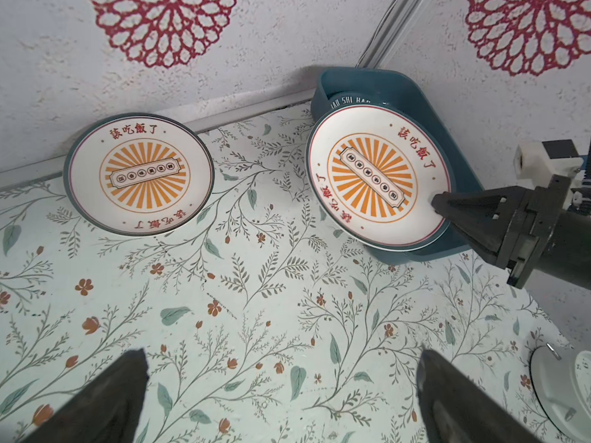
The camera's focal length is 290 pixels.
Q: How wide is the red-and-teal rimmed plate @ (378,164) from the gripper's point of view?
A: Roughly 17.9 cm.
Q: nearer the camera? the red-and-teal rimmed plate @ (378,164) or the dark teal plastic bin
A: It looks like the red-and-teal rimmed plate is nearer.
